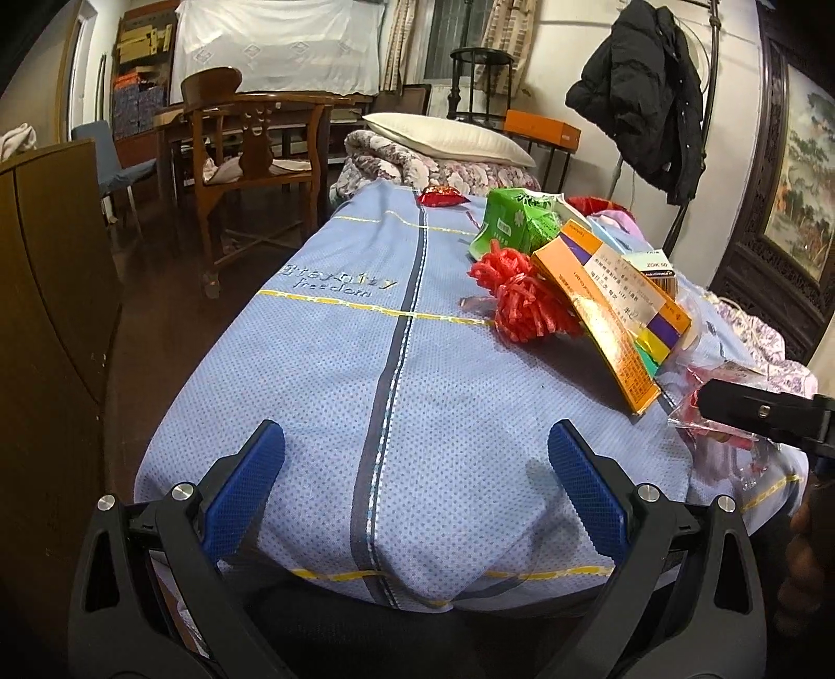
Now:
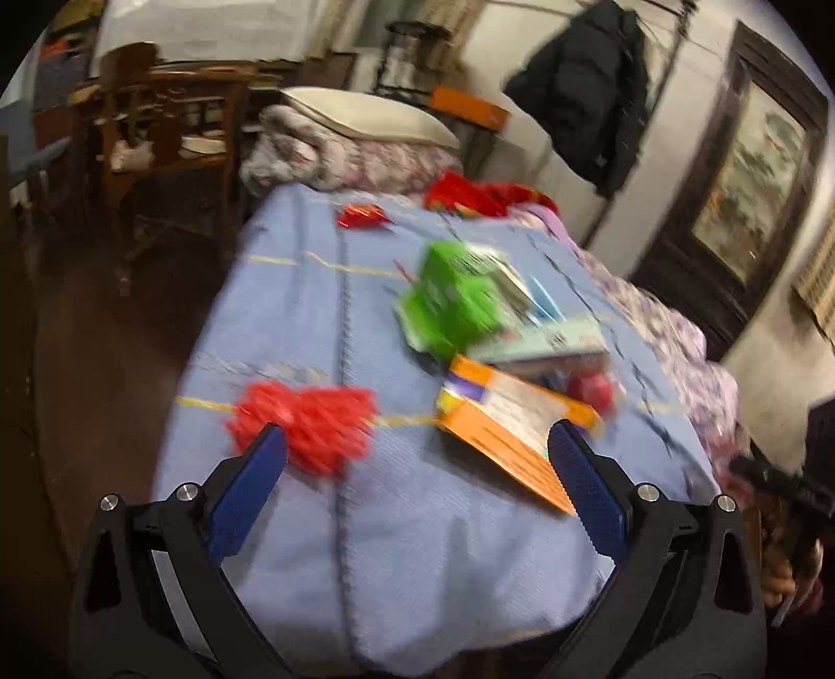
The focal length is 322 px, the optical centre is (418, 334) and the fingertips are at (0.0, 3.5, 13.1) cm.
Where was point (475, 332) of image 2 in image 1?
[542, 243]
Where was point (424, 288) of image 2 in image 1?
[492, 226]
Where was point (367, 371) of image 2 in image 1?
[438, 286]
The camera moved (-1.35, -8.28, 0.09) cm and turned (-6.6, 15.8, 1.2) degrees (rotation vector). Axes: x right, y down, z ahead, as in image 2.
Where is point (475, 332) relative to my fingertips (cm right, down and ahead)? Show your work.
In image 1: (542, 243)
Lens distortion: small
Corrected for the turn = (542, 243) rotated by (6.6, -15.8, -1.2) degrees = (448, 207)
Disparity in y = 207 - 332 = -125 px
Pixels from centre = 207 - 334 = -127 px
Depth = (focal length × move down - pixels from centre × move ahead) / disparity = (322 × (-8.28) - (-127) × 0.09) / (-125) = (-2666.16 - (-11.43)) / (-125) = -2654.73 / (-125) = 21.2 cm
Right of the camera = (x - centre x) × depth / focal length = (475 - 418) × 21.2 / 322 = 3.8 cm
Down from the camera = (y - centre y) × depth / focal length = (332 - 334) × 21.2 / 322 = -0.1 cm
Offset = (right, down, depth) - fingertips = (3.8, -0.1, 21.2) - (0.0, 3.5, 13.1) = (3.8, -3.6, 8.1) cm
Between the fingers? no
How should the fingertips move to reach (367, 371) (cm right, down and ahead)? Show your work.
In image 1: (438, 286)
Lens distortion: small
Corrected for the turn = (438, 286) rotated by (6.6, -15.8, -1.2) degrees = (346, 246)
Disparity in y = 246 - 371 = -125 px
Pixels from centre = 246 - 334 = -88 px
Depth = (focal length × move down - pixels from centre × move ahead) / disparity = (322 × (-8.28) - (-88) × 0.09) / (-125) = (-2666.16 - (-7.92)) / (-125) = -2658.24 / (-125) = 21.3 cm
Right of the camera = (x - centre x) × depth / focal length = (367 - 418) × 21.3 / 322 = -3.4 cm
Down from the camera = (y - centre y) × depth / focal length = (371 - 334) × 21.3 / 322 = 2.4 cm
Offset = (right, down, depth) - fingertips = (-3.4, 2.4, 21.3) - (0.0, 3.5, 13.1) = (-3.4, -1.1, 8.2) cm
Between the fingers? no
